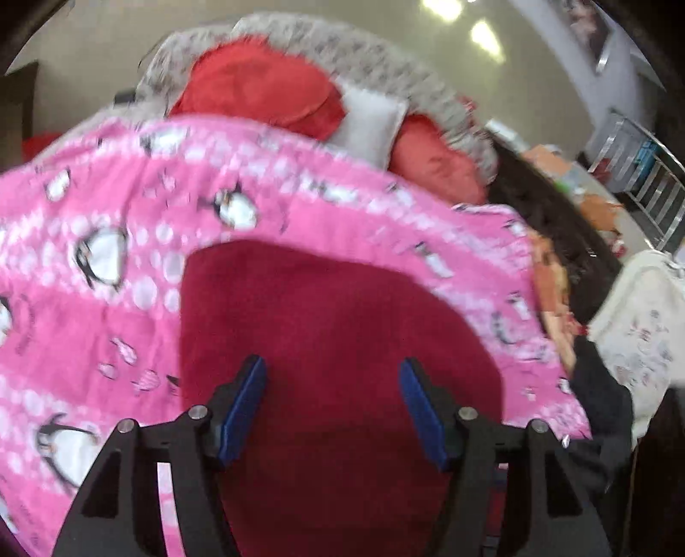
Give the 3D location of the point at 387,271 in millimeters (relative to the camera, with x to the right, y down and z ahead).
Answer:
(39, -15, 179)

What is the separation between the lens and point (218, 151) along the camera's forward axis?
8.17 inches

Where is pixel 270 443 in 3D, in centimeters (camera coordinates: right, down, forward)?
(-2.7, 6.8, 10.2)

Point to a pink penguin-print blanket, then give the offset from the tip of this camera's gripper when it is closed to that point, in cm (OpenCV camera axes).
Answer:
(107, 257), offset (-15.9, -6.0, 0.4)

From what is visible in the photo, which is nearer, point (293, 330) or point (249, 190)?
point (293, 330)

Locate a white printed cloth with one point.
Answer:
(642, 325)

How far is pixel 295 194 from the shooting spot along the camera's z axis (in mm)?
227

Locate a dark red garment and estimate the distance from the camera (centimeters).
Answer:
(325, 342), 13.9 centimeters

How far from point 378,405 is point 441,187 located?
75.3 cm

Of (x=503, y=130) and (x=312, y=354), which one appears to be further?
(x=503, y=130)

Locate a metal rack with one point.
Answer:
(642,171)

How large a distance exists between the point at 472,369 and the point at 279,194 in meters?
0.205

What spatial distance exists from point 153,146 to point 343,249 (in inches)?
8.15

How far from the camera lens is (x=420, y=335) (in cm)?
15.6

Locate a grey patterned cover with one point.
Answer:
(385,64)

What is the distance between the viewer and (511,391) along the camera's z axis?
222 mm

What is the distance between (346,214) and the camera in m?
0.231

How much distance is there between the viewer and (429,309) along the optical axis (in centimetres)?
17.1

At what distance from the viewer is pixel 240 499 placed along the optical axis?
0.082 metres

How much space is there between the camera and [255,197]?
0.202 meters

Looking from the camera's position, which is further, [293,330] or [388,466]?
[293,330]

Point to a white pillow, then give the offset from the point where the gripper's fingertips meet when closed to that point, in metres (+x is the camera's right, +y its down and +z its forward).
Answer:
(368, 124), offset (0.099, -0.476, 0.452)

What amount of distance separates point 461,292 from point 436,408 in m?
0.183
